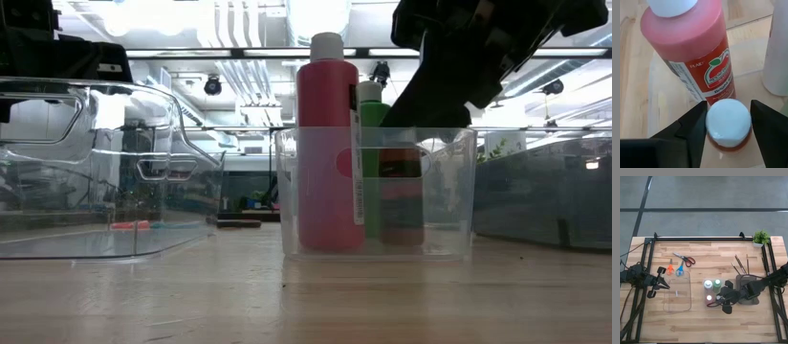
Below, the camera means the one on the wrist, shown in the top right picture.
left/right shift for the red bottle at pixel [687, 46] - 1.0 inches to the left
